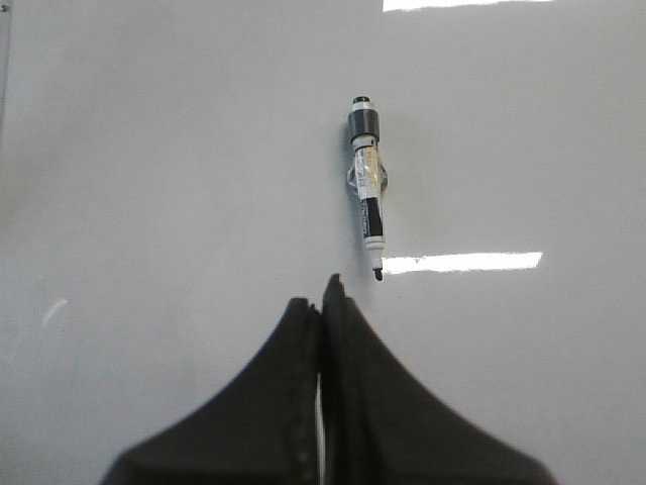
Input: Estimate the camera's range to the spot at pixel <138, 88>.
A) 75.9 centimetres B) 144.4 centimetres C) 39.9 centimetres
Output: C)
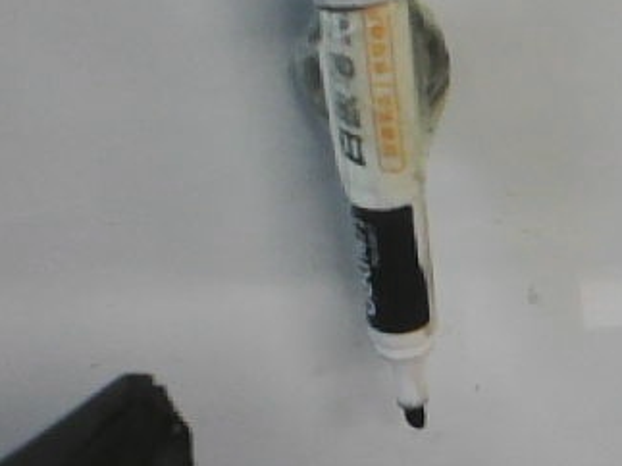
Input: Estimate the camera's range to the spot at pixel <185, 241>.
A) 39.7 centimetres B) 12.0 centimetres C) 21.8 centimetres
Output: C)
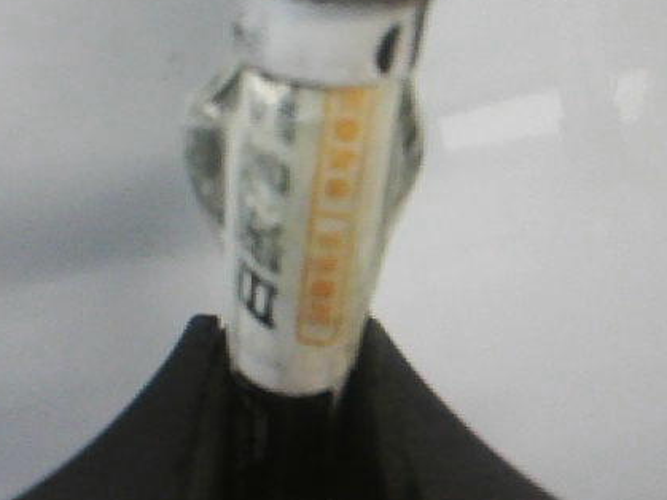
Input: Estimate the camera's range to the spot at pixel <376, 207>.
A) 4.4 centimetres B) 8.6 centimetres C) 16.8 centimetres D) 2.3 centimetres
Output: B)
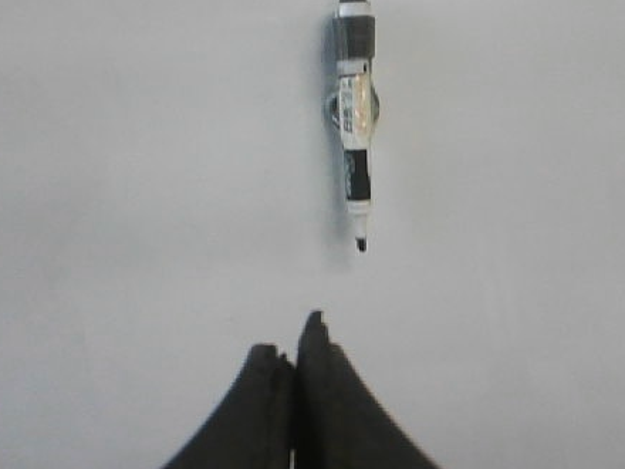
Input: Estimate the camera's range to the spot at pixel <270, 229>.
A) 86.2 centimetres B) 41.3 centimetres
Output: B)
